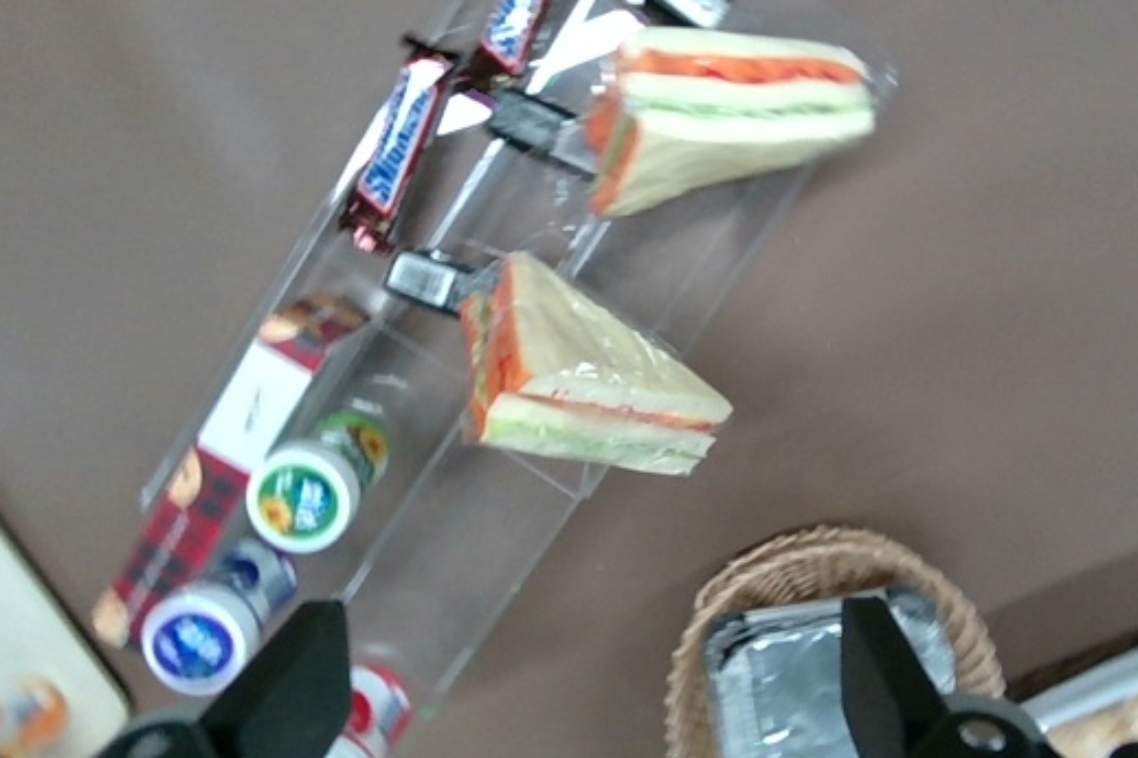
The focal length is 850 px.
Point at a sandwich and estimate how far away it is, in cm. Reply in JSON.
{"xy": [570, 385], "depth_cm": 35.9}
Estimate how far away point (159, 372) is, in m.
0.61
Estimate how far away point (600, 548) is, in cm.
63.3
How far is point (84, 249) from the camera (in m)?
0.59
